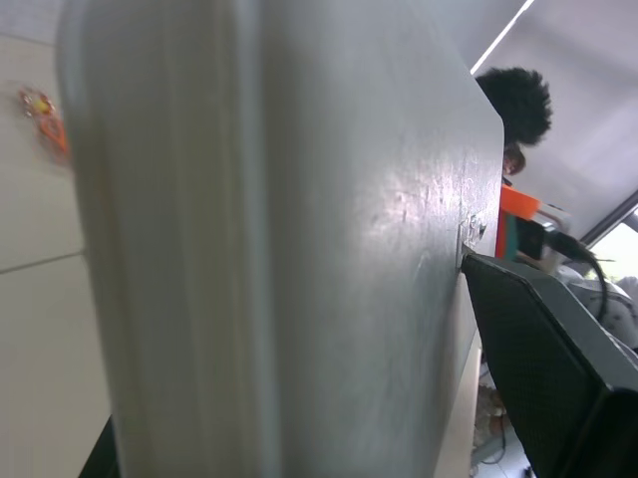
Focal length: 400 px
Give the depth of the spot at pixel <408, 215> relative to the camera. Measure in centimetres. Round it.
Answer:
Roughly 7 cm
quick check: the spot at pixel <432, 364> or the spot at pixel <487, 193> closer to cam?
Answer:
The spot at pixel <432, 364>
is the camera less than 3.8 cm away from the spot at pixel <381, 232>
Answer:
No
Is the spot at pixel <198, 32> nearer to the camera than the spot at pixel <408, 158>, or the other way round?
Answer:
The spot at pixel <198, 32>
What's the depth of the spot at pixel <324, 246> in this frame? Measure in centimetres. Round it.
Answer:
Roughly 5 cm
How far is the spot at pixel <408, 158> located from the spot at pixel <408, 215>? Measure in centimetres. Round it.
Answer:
Roughly 1 cm
